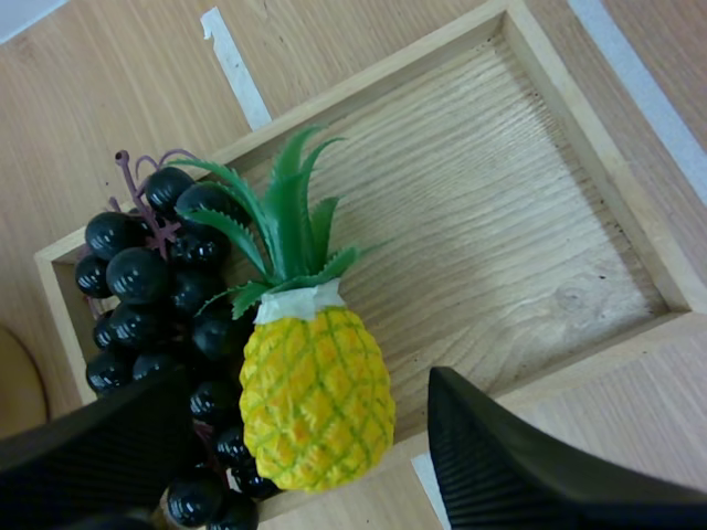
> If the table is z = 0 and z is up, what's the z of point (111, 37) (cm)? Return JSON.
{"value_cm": 0.0}
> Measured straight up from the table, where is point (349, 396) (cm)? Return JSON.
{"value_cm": 6.0}
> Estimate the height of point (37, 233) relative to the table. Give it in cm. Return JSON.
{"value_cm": 0.0}
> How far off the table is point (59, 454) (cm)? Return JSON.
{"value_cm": 14.4}
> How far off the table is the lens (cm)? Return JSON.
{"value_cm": 20.4}
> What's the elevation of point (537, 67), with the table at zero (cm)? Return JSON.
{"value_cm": 1.9}
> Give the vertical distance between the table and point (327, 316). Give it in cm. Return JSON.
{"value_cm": 5.5}
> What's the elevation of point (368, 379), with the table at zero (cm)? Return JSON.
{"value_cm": 5.4}
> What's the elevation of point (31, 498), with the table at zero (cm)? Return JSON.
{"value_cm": 14.9}
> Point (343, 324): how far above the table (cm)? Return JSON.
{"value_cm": 5.2}
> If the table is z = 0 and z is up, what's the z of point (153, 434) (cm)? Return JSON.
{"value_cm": 11.4}
